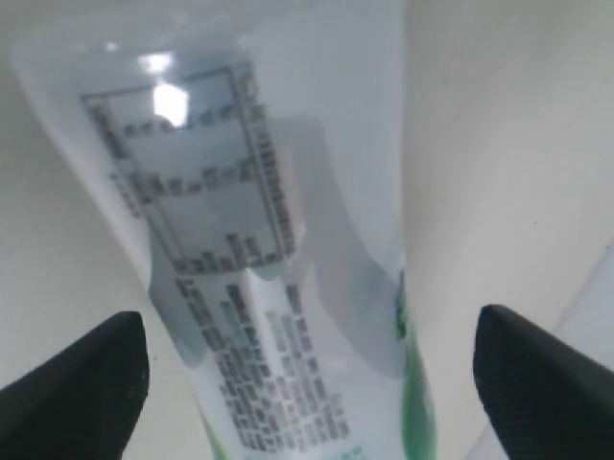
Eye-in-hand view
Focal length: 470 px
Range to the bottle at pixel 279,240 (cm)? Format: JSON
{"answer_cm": 7.7}

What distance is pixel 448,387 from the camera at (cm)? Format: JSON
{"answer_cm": 24.1}

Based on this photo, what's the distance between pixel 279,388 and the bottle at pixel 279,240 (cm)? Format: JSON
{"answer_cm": 3.5}

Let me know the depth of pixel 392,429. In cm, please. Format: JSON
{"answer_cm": 11.0}

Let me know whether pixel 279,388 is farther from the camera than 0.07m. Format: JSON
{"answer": true}

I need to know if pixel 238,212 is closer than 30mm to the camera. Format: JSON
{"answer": false}

